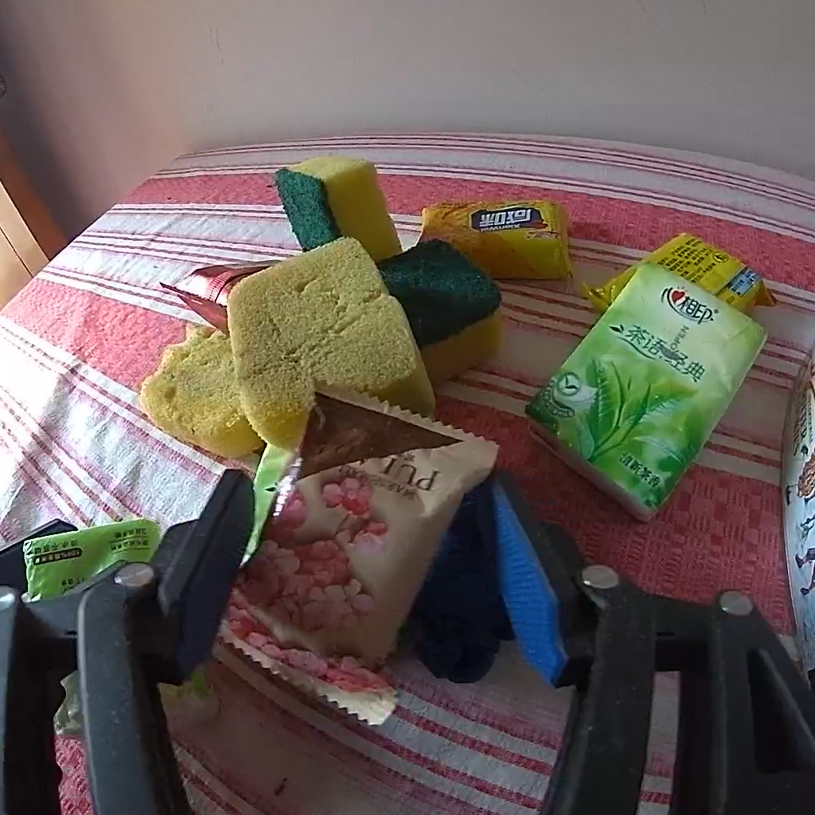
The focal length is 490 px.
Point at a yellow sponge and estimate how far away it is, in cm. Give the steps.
Pixel: (316, 320)
Endpoints: (237, 377), (406, 319)
Size in pixels = √((406 - 237)² + (377 - 319)²) = 179 px
Real size ≈ 5.3 cm
Depth = focal length · real size / size in pixels = 490 · 5.3 / 179 = 14.5 cm
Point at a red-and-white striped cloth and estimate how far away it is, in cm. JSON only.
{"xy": [37, 431], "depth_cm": 22.6}
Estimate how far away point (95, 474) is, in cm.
19.6
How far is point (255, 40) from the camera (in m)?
0.390
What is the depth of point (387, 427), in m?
0.116
